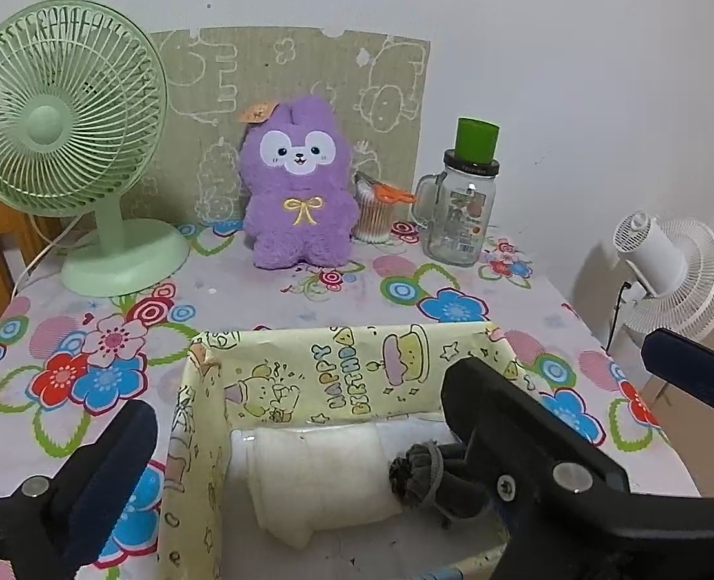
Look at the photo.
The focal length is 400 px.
Taking depth into account, what's the distance between the swab cup @ (374,217) and the green lid @ (478,140)? 172 millimeters.
Taking depth into account, what's the distance between the green desk fan @ (61,146) and the spot at (22,62)? 89 millimeters.
Taking depth into account, what's the distance between the folded white cloth @ (319,475) and the yellow cartoon-print box @ (345,359)? 73 millimeters.
Taking depth into account, what's the distance between the purple plush toy @ (296,191) and the spot at (53,255)? 362 millimeters.
